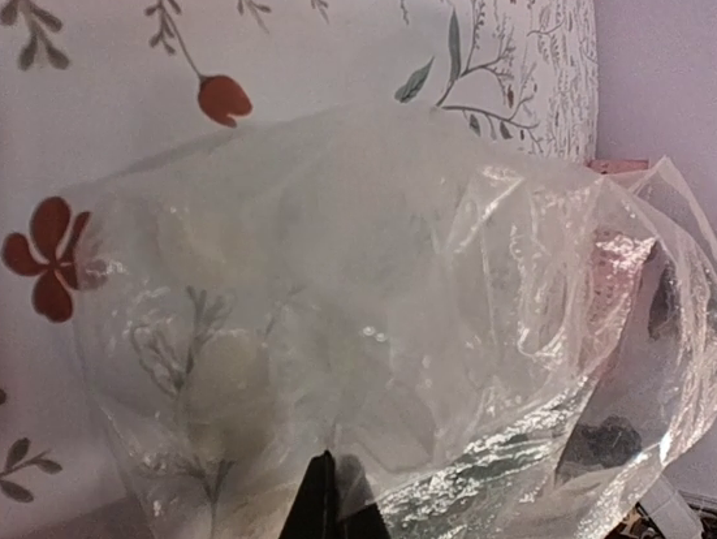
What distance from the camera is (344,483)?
8.1 centimetres

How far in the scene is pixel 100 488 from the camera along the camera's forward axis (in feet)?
0.21

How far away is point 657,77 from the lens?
55.3 centimetres

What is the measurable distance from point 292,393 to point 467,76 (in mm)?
130

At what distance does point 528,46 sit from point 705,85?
1.809 feet

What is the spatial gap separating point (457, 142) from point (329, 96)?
7.0 cm

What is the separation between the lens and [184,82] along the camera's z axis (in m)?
0.07

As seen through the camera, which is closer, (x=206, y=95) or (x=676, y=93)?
(x=206, y=95)

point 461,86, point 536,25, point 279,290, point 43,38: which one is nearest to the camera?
point 43,38

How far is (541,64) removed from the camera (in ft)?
0.84

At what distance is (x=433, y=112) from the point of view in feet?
0.45

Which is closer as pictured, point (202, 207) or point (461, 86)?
point (202, 207)

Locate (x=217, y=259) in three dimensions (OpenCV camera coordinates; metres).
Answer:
(-0.026, -0.002, 0.079)

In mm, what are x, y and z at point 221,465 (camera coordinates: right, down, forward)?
(-29, 43, 88)

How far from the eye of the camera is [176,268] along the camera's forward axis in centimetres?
7.1

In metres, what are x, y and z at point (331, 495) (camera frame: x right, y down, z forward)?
(-0.005, 0.044, 0.079)

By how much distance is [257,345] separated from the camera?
0.09 meters

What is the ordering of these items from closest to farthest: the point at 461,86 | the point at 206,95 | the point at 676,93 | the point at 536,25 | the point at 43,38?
the point at 43,38, the point at 206,95, the point at 461,86, the point at 536,25, the point at 676,93

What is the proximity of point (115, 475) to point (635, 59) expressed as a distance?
0.79 m

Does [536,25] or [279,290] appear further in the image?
[536,25]

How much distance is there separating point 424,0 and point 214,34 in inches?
3.35

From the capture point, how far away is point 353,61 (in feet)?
0.33

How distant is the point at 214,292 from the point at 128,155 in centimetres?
3.0
